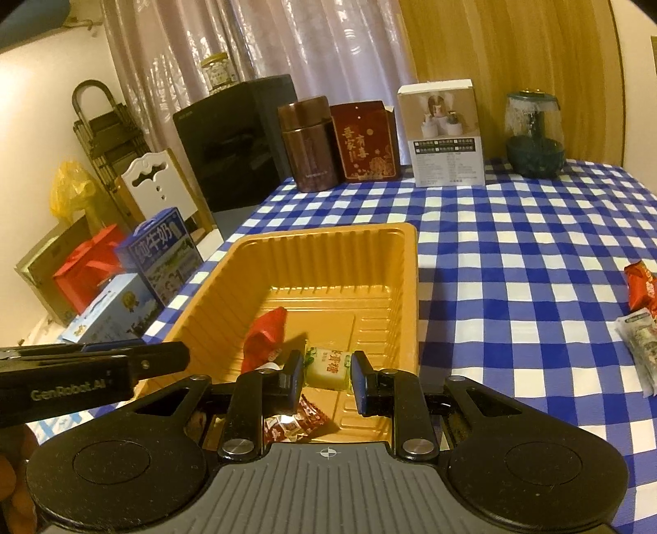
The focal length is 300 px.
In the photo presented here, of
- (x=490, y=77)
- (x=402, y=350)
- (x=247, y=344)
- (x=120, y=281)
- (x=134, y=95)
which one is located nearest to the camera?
(x=402, y=350)

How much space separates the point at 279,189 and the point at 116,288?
1.718ft

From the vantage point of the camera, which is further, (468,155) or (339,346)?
(468,155)

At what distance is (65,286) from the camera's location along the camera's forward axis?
827mm

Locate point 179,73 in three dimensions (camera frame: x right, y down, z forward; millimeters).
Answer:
(-889, -1271, 1365)

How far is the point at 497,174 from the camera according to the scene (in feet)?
1.656

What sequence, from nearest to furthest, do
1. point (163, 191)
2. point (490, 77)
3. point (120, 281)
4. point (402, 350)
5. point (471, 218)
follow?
point (402, 350) → point (471, 218) → point (490, 77) → point (120, 281) → point (163, 191)

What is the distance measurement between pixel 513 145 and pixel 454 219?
0.785 feet

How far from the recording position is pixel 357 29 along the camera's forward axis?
1.045 m

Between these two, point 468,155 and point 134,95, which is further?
point 134,95

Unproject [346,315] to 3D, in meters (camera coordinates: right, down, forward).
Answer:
(0.020, 0.032, 0.319)

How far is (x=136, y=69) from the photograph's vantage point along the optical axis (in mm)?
1389

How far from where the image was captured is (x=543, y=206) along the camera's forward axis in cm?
38.4

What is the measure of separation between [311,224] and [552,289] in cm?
37.6

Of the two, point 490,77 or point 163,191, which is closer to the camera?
point 490,77

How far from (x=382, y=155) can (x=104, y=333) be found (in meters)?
0.771

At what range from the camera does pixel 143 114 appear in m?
1.646

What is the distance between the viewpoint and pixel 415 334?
0.196 meters

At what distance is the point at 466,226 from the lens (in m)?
0.395

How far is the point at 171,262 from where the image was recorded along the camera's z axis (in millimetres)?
850

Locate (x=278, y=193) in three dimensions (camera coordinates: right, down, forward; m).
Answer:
(-0.110, -0.206, 0.670)

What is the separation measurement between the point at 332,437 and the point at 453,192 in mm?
432

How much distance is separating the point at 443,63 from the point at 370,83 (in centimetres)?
91.3
